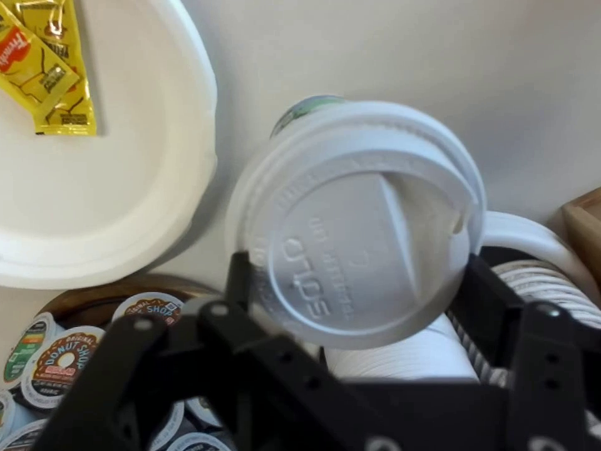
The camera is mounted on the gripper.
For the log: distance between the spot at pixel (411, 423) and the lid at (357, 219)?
7.3 centimeters
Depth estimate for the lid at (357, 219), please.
14.8 centimeters
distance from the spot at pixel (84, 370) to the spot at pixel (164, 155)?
20.2 centimeters
